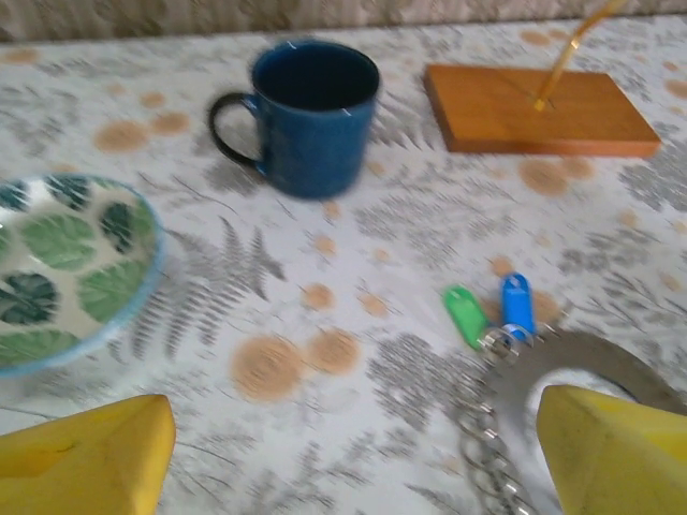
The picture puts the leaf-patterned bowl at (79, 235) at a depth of 26.0 cm.
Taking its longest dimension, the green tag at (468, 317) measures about 3.9 cm.
